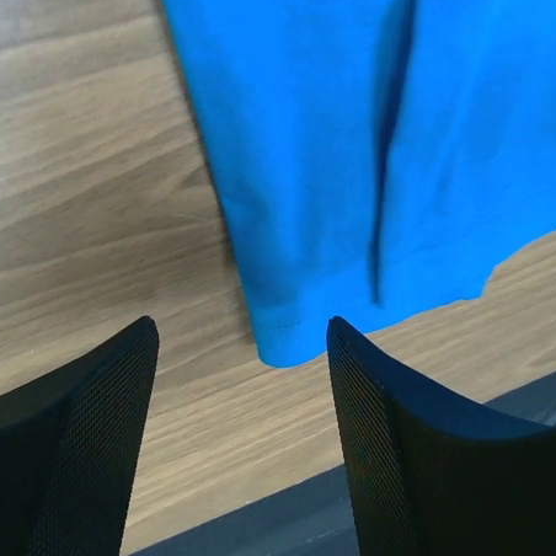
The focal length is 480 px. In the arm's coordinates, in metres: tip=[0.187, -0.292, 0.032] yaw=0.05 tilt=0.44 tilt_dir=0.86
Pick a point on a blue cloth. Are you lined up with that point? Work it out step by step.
Blue cloth: at (407, 119)
Going straight down, the gripper lands at: (222, 280)
Gap right in the picture ~ 0.059 m
Gap up in the picture ~ 0.053 m
Picture right, in the arm's axes = (cos(yaw), sin(yaw)) = (cos(0.05), sin(0.05)) = (0.999, 0.050)
Picture up, in the arm's axes = (-sin(yaw), cos(yaw)) = (-0.050, 0.999)
Move = gap right * picture right + gap up * picture up = 0.059 * (0.999, 0.050) + 0.053 * (-0.050, 0.999) = (0.056, 0.056) m
Target = tip + move = (0.187, -0.292) + (0.056, 0.056) = (0.243, -0.236) m
Length of the move = sqrt(0.056**2 + 0.056**2) = 0.079 m
Lined up (within 0.02 m)? 0.079 >= 0.02, so no
